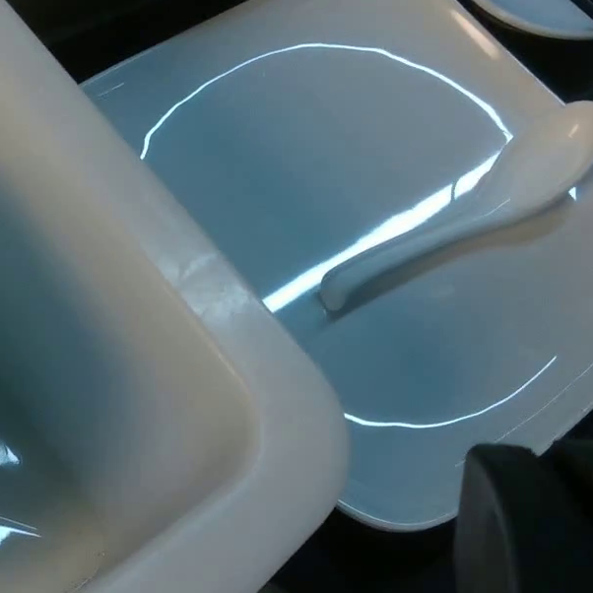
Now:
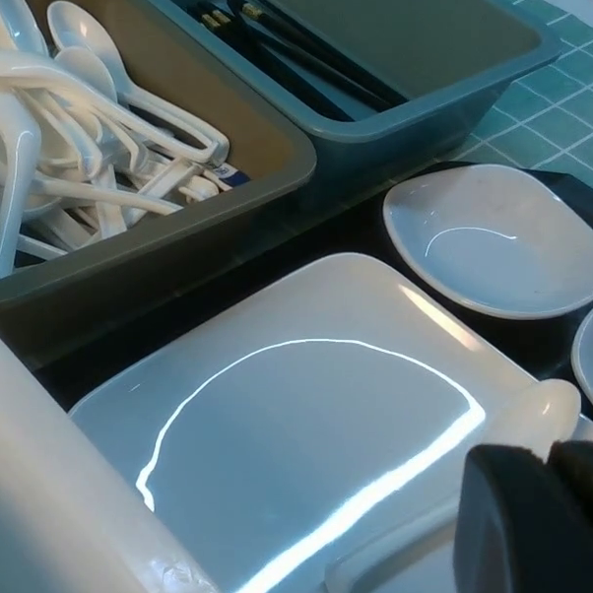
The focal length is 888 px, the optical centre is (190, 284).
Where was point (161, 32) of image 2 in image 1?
out of view
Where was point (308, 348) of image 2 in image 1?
[325, 54]
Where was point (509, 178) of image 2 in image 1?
out of view
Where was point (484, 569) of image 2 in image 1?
on the gripper
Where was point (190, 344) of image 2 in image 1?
[195, 40]
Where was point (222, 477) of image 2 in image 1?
[222, 184]
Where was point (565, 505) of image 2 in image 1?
on the gripper
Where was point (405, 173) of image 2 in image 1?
out of view
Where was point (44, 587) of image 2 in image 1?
[36, 263]
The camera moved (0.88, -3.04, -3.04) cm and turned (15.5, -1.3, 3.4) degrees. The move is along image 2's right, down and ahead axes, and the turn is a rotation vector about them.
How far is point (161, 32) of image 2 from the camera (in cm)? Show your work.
Same point in image 1: out of view, so can't triangulate
Depth by eye ≈ 54.8 cm
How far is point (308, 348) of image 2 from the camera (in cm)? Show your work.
Same point in image 1: (325, 54)
Lens distortion: small
Corrected for the turn = (325, 54) rotated by (-15.5, 1.3, -3.4) degrees = (335, 291)
Parallax in y = 291 − 348 = -57 px
Pixels from centre = 291 − 284 = 7 px
Depth = (focal length × move down − pixels from centre × move ahead) / parallax = (888 × (-3.04) − 7 × (-3.04)) / (-57) = (-2699.52 − (-21.28)) / (-57) = -2678.24 / (-57) = 47.0 cm
